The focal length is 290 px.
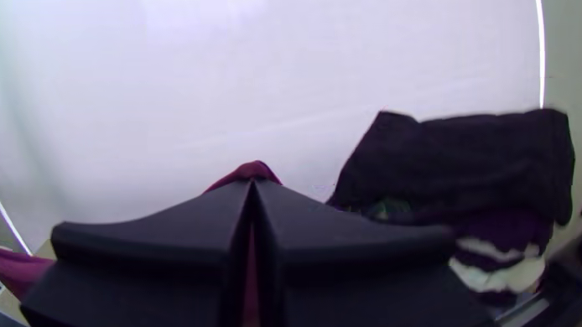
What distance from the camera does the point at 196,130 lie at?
1.848 ft

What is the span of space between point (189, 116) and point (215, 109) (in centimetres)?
5.8

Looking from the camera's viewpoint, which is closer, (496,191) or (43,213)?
(496,191)

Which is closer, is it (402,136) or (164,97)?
(402,136)

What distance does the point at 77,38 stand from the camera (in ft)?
1.502

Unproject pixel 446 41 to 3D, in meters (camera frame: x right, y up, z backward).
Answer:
(0.319, 0.223, -0.476)

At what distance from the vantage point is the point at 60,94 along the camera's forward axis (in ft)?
1.709

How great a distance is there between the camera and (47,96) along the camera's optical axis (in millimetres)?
522

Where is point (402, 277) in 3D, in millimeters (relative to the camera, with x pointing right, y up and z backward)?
(19, -20, -43)

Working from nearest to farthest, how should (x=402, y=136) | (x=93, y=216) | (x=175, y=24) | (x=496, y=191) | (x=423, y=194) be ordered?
1. (x=496, y=191)
2. (x=423, y=194)
3. (x=402, y=136)
4. (x=175, y=24)
5. (x=93, y=216)

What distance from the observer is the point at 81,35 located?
455mm

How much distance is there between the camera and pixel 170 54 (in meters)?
0.485

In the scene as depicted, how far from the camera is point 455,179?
28.1 centimetres

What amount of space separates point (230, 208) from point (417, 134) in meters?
0.341

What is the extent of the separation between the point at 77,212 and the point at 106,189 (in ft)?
0.661

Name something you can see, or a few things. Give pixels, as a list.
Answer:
- cloth [252,169]

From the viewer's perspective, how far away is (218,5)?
1.452 ft

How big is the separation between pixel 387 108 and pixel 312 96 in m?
0.153
